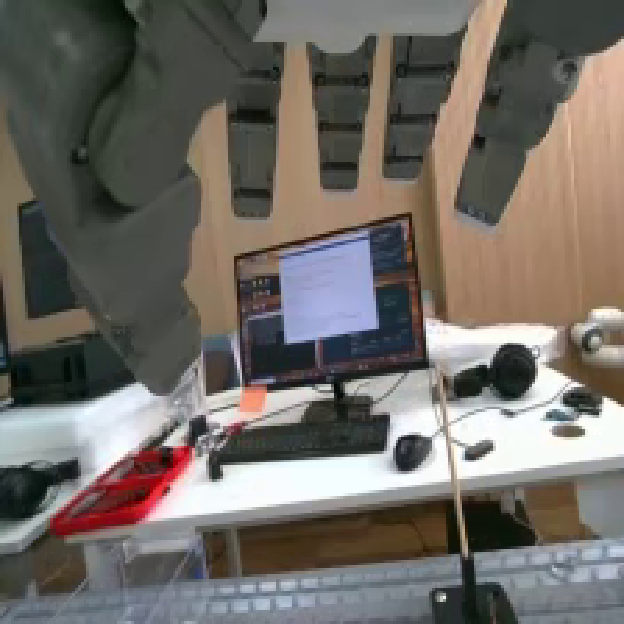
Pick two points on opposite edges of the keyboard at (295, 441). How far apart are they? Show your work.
True size ~ 43.0 cm
Endpoints: (220, 448), (386, 433)
Size in pixels = sqrt((386 - 220)**2 + (448 - 433)**2) = 167 px
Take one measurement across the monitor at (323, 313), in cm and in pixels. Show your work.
True size ~ 52.9 cm
Endpoints: (240, 323), (420, 302)
Size in pixels = sqrt((420 - 240)**2 + (323 - 302)**2) = 181 px
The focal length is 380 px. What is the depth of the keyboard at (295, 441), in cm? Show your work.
Depth = focal length * true size / size in pixels = 380 * 43.0 / 167 = 97.8 cm
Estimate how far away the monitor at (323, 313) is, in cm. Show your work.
Depth = focal length * true size / size in pixels = 380 * 52.9 / 181 = 111.1 cm
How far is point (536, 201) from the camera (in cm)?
246.4
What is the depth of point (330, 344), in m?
1.086
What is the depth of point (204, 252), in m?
2.918
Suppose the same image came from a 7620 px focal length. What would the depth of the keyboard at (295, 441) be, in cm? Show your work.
Depth = focal length * true size / size in pixels = 7620 * 43.0 / 167 = 1962.0 cm
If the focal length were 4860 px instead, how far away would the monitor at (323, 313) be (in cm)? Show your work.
Depth = focal length * true size / size in pixels = 4860 * 52.9 / 181 = 1420.4 cm
